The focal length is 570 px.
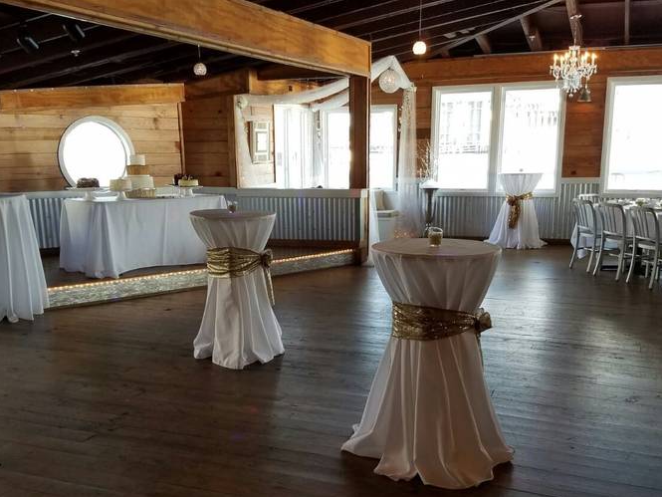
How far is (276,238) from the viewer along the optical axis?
8.08 metres

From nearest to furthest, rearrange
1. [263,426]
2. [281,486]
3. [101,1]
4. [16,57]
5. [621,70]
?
[281,486]
[263,426]
[101,1]
[16,57]
[621,70]

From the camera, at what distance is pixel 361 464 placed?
8.43 ft

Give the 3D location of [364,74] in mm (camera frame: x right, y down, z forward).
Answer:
(425, -2189, 7155)

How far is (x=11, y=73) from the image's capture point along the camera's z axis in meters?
7.11

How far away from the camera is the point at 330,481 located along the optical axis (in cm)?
244

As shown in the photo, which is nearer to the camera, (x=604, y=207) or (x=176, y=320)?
(x=176, y=320)

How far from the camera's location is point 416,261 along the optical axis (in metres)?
2.33

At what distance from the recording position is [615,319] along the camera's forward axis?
4942 millimetres

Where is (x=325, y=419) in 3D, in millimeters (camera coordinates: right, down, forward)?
(-32, 914, 3021)

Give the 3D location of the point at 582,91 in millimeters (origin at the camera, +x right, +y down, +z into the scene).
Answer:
(3983, -2487, 9005)

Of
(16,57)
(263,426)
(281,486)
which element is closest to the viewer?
(281,486)

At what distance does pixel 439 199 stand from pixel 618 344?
6005mm

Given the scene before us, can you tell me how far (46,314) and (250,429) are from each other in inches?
123

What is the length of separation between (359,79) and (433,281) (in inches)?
211

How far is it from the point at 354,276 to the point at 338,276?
190mm

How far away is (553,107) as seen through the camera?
9.46m

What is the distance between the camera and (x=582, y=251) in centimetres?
835

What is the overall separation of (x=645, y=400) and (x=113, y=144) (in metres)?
7.45

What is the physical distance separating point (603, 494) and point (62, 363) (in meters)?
3.37

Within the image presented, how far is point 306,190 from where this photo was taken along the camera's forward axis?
25.5 ft

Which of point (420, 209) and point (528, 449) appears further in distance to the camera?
point (420, 209)

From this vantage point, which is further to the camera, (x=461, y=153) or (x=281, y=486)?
(x=461, y=153)
